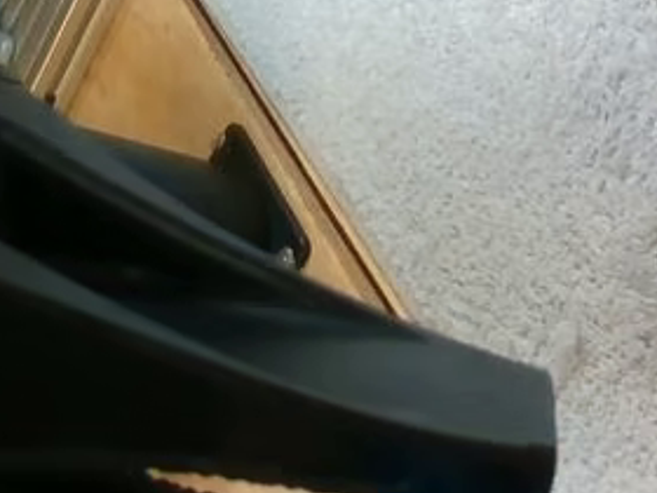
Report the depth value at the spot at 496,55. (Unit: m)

roughly 0.426 meters

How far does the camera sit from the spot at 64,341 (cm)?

roughly 12.8 centimeters

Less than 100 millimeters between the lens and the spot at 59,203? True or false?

false

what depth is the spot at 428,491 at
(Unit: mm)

roughly 137 millimeters

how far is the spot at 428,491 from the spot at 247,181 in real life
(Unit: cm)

roughly 38.2 centimeters

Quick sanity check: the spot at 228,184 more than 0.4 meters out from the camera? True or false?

true

